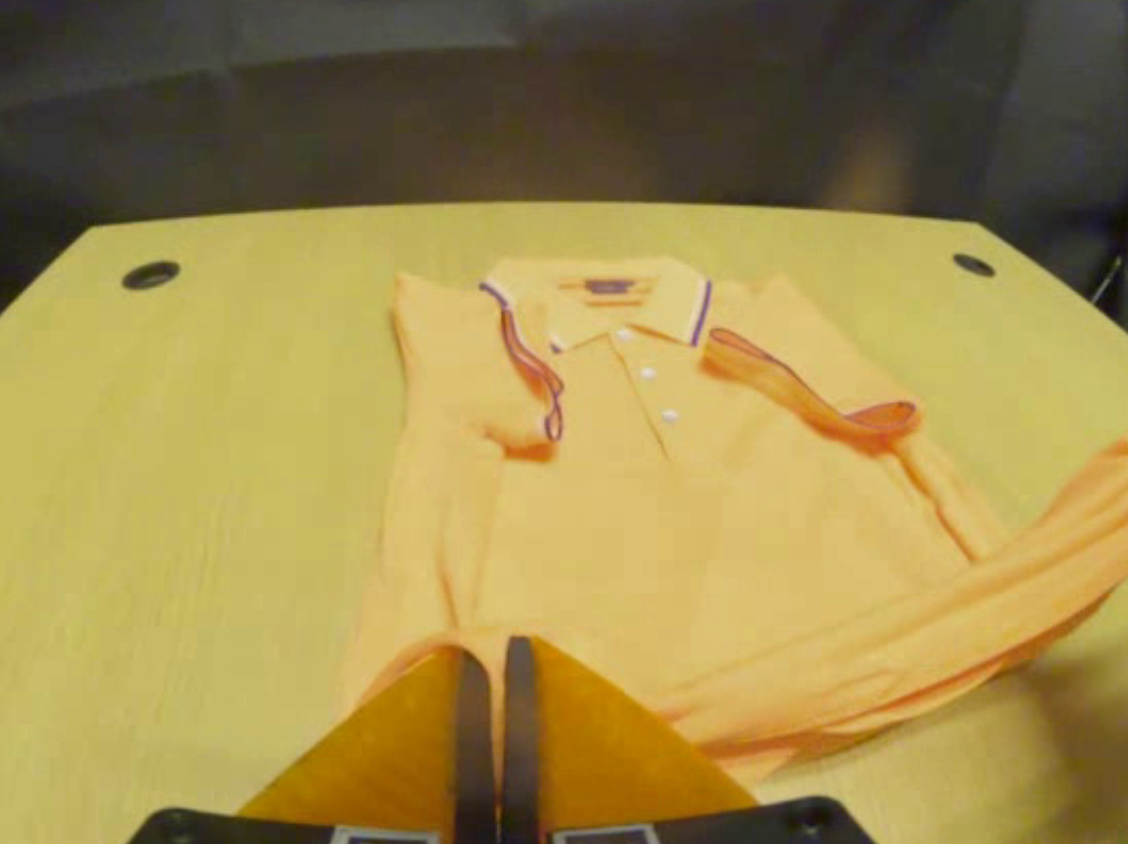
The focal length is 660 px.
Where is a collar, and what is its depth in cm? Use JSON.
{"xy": [551, 292], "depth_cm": 50.6}
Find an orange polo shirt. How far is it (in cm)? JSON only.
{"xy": [681, 504], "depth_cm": 32.4}
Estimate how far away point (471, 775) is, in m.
0.086
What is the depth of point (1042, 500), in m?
0.303
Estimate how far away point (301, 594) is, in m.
0.277
